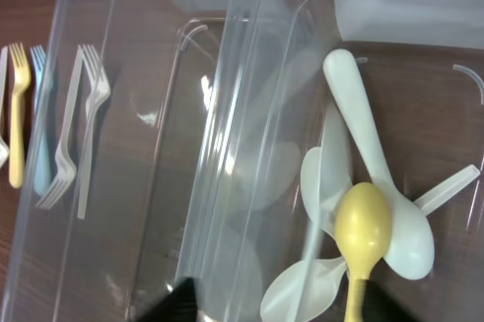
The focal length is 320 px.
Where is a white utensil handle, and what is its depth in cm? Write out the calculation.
Pixel: (342, 73)
Endpoints: (334, 50), (377, 180)
Apparent size = √((377 - 334)² + (180 - 50)²) = 137 px
Actual size ≈ 9.4 cm
Distance = focal length · actual size / apparent size = 320 · 9.4 / 137 = 22.0 cm
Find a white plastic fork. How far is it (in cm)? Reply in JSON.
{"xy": [0, 148], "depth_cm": 36.1}
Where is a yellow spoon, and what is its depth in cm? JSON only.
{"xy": [364, 215], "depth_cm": 18.0}
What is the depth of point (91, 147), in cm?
31.3
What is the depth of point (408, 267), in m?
0.184
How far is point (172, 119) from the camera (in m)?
0.279
